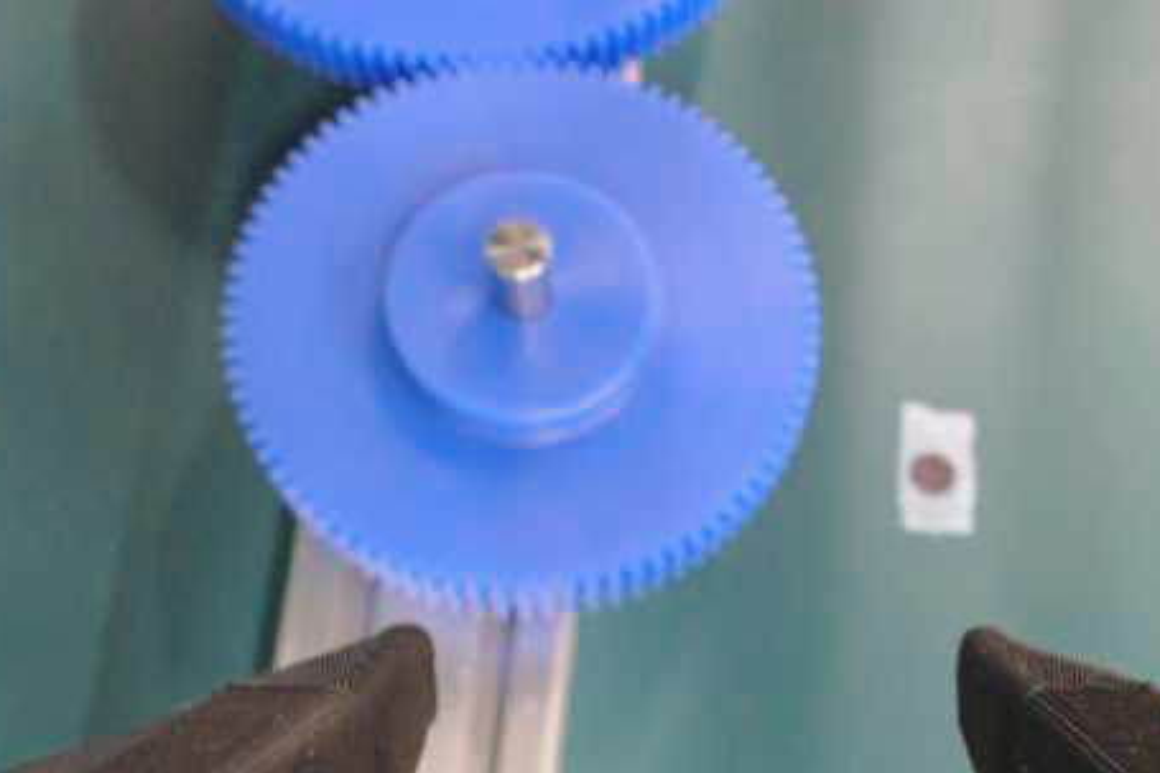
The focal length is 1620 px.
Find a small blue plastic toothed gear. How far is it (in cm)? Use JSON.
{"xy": [508, 460], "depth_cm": 32.8}
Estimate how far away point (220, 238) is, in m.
0.40
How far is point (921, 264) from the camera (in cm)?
41.1
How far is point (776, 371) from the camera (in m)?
0.34
